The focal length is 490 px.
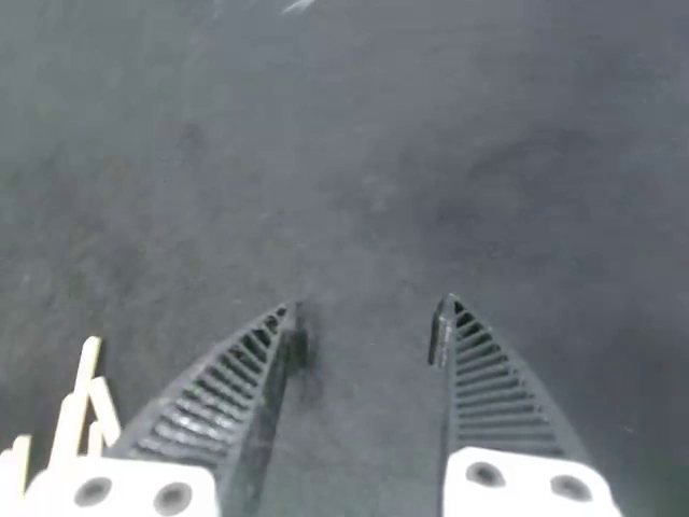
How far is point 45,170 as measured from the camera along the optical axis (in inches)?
9.57

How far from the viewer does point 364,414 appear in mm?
190

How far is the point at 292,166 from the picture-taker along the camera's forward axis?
214mm

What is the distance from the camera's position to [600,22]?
0.638 ft

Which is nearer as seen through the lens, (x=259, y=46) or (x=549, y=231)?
(x=549, y=231)

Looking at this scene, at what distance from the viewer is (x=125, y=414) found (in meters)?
0.211

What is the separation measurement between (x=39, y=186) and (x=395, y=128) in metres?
0.177

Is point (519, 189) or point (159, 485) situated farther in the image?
point (519, 189)

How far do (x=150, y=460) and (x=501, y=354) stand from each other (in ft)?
0.241

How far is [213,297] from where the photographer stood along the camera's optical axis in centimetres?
21.1

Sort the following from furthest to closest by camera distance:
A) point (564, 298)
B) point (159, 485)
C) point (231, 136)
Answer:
point (231, 136) > point (564, 298) > point (159, 485)

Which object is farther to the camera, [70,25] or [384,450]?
[70,25]

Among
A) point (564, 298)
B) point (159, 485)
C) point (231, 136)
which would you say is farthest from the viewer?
point (231, 136)

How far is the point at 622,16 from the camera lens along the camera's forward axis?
0.193 metres

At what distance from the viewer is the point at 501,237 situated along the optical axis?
0.621 feet

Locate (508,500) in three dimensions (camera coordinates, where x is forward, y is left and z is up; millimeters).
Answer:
(73, -25, -37)

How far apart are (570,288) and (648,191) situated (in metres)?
0.046

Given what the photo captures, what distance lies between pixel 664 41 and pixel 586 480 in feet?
0.603

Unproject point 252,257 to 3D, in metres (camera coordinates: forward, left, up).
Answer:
(0.211, 0.037, -0.003)

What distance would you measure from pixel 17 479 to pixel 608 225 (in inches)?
10.21

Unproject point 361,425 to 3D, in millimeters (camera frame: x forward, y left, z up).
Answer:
(189, -9, -68)

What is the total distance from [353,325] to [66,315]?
0.134 metres

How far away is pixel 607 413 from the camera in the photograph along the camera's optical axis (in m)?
0.171
